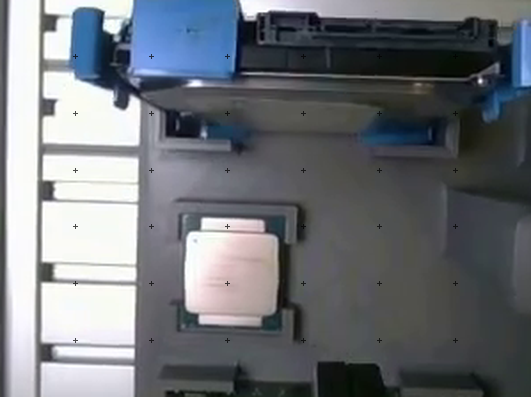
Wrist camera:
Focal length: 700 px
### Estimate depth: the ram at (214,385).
Approximately 31.2 centimeters.

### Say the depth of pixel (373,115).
Approximately 23.7 centimeters.

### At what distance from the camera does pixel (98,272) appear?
Approximately 34.6 centimeters.

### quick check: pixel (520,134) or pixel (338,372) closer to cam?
Pixel (338,372).

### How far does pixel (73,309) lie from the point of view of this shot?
Approximately 34.6 centimeters.

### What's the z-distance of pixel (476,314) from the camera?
Approximately 32.5 centimeters.

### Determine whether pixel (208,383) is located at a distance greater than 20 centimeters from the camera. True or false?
True.

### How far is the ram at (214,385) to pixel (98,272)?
Approximately 8.3 centimeters.

